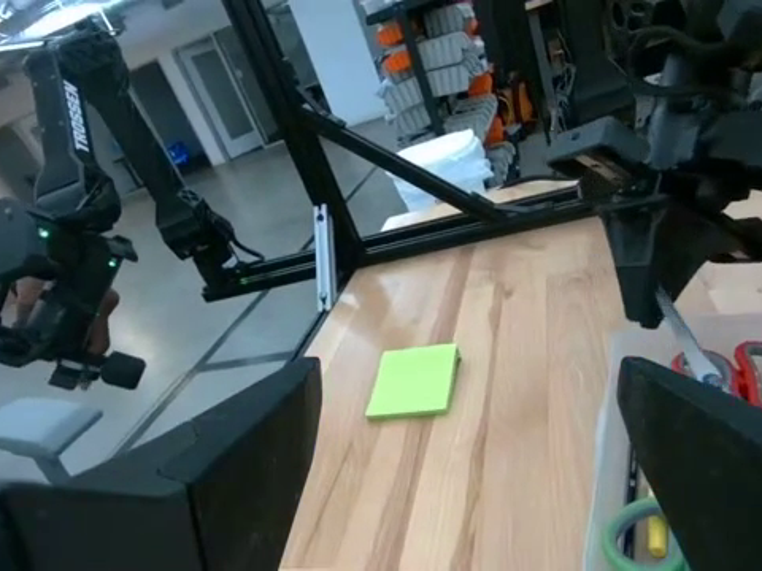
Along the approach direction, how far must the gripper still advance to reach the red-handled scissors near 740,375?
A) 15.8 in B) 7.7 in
B
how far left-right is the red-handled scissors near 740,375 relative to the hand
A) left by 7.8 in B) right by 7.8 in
B
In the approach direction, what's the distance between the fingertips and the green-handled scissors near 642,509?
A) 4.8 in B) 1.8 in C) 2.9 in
A
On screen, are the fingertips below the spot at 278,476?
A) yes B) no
B
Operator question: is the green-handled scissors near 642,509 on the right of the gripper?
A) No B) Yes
B
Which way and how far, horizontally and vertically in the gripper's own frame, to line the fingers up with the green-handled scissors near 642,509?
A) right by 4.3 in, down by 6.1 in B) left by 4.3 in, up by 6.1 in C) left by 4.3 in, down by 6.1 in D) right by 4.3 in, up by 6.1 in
A
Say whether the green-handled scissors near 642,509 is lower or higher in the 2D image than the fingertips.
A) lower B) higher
A
